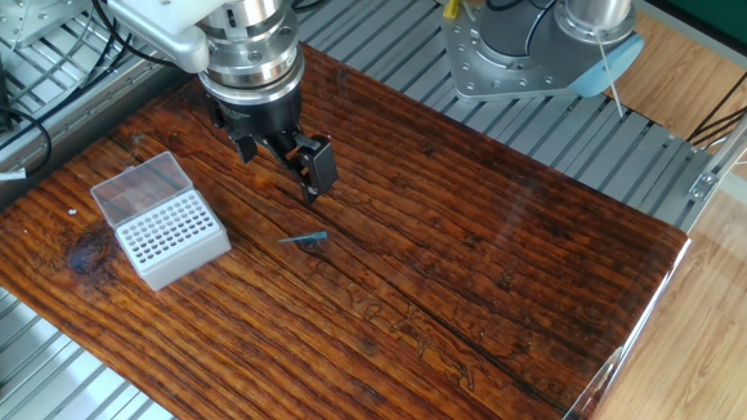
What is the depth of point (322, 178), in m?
0.579
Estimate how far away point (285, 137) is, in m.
0.543
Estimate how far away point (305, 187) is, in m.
0.588
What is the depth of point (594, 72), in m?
0.854
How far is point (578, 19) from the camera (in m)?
0.813
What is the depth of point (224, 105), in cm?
50.8
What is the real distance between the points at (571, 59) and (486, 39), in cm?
17.9
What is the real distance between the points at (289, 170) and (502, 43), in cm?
54.7
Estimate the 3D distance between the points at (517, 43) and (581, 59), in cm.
12.4
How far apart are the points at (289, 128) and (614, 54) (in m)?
0.529
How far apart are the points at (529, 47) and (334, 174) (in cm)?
49.3
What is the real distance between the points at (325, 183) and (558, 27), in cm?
47.6
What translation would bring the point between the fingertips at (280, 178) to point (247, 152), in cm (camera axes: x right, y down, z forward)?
-3.5, -2.8, 0.2
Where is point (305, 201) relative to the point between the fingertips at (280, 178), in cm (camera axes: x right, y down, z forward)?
3.2, 2.7, -2.7
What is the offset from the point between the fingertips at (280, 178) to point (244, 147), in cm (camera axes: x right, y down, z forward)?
-3.7, -3.2, -0.9
